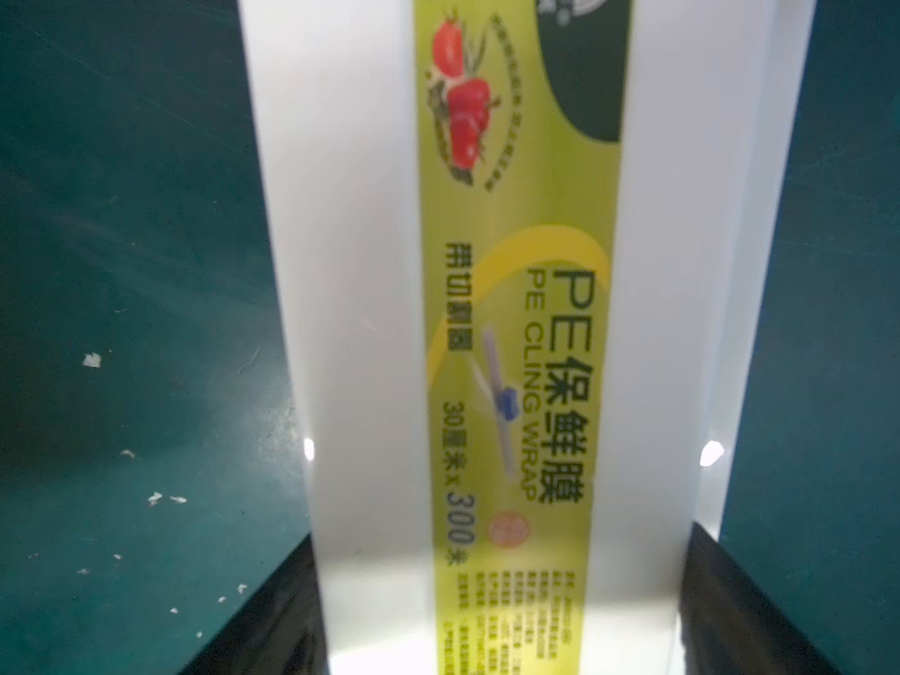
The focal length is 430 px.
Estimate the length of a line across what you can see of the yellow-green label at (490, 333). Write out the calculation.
True size: about 3.1 cm
Endpoints: (426, 333), (606, 333)
Apparent size = 606 - 426 = 180 px
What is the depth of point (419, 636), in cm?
8.7
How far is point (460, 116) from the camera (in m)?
0.07
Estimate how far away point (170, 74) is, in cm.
14.0
